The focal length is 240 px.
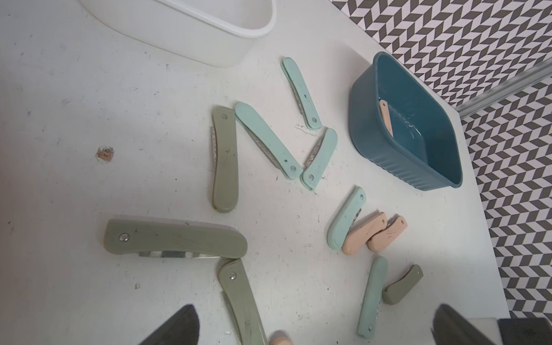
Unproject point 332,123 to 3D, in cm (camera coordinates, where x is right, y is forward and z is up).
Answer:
(8.9, 35.4, 7.0)

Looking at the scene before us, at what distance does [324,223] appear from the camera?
286 millimetres

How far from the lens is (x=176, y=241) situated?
20.0 centimetres

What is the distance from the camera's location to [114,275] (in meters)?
0.178

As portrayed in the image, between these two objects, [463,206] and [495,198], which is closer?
[463,206]

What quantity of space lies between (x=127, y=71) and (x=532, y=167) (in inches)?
35.46

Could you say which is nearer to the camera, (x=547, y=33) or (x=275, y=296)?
(x=275, y=296)

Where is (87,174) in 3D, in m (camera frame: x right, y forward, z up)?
(-0.133, 0.189, -0.002)

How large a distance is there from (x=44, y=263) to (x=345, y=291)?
0.857 feet

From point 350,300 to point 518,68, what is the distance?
2.544 feet

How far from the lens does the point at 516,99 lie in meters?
0.622

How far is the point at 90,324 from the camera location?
16.4cm

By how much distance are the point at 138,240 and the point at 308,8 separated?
1.355 ft

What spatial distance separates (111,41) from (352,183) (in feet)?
0.995

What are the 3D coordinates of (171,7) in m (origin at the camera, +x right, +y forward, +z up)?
(-0.077, 0.191, 0.116)

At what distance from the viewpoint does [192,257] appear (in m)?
0.204

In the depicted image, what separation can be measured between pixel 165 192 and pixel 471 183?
748 millimetres

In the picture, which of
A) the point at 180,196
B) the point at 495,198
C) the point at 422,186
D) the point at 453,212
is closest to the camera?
the point at 180,196

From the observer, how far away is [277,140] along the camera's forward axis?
0.907ft

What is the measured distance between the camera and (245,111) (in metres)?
0.265

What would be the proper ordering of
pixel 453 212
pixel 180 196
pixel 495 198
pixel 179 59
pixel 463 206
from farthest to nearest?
pixel 495 198, pixel 463 206, pixel 453 212, pixel 179 59, pixel 180 196

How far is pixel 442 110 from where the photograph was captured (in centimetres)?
42.9

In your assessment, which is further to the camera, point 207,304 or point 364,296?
point 364,296
